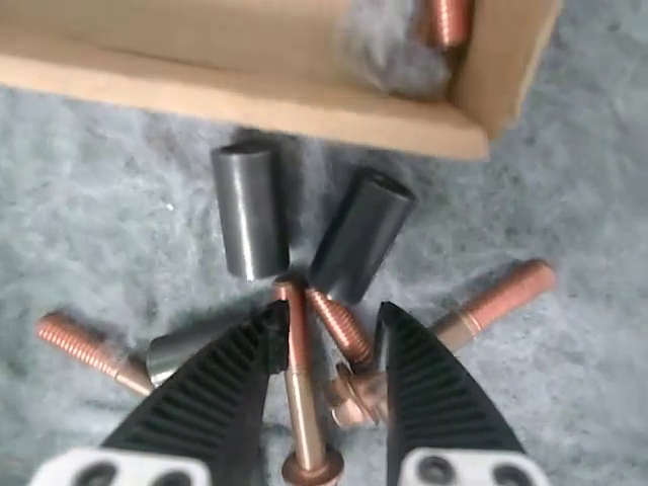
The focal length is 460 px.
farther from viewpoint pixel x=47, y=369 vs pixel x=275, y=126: Pixel x=47, y=369.
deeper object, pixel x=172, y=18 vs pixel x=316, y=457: Pixel x=316, y=457.
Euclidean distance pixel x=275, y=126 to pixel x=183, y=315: 8.7 centimeters.
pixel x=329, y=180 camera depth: 13.2 centimeters.
